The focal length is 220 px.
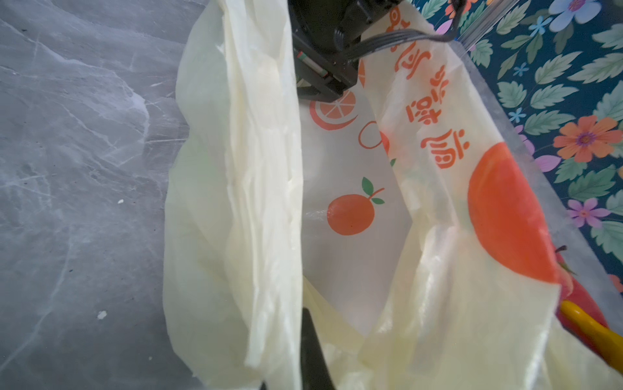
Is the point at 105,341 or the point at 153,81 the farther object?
the point at 153,81

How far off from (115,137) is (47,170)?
48 mm

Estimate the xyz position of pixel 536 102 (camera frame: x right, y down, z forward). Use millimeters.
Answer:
(569, -212, 524)

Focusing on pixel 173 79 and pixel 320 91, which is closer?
pixel 320 91

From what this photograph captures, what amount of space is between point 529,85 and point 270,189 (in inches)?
30.75

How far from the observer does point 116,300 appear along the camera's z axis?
0.146 meters

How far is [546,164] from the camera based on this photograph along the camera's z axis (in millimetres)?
513

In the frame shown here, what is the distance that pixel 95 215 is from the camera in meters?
0.160

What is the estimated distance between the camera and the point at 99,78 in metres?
0.201

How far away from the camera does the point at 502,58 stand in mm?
576

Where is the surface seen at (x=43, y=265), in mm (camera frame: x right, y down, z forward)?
(-165, 41, 140)

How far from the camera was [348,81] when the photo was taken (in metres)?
0.181

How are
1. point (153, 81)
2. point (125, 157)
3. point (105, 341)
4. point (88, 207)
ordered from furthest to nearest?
point (153, 81) > point (125, 157) > point (88, 207) > point (105, 341)

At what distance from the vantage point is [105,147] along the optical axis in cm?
18.0

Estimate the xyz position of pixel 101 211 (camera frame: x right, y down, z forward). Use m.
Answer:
(-0.148, 0.010, 0.162)

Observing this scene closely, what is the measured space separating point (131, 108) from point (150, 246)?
124mm

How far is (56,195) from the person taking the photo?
0.513 ft

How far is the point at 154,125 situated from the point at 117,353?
16.9cm

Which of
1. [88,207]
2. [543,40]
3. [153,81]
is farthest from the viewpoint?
[543,40]

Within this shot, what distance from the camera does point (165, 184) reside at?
0.612 ft

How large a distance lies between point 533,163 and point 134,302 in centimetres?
77.7

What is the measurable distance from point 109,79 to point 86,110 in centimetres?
3.9

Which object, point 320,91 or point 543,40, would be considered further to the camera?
point 543,40
